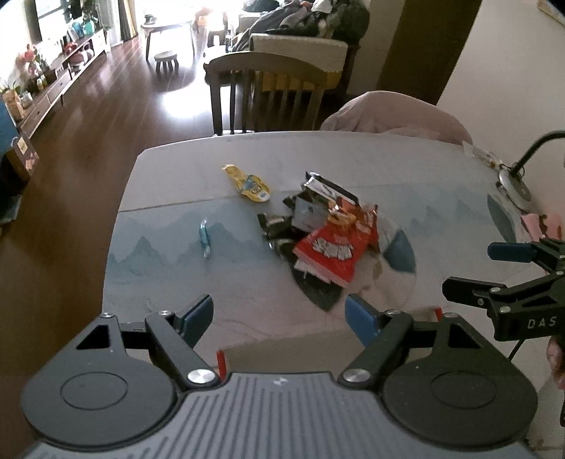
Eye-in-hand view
the surface at (78,138) depth from viewpoint: 1.61 m
which nearer the surface at (459,71) or the surface at (204,18): the surface at (459,71)
distance from camera to the surface at (329,90): 1.92 m
camera range to the surface at (402,334): 0.08 m
the surface at (299,13)/the surface at (185,91) closer to camera: the surface at (299,13)
the surface at (459,71) distance from the surface at (185,91): 2.15 m
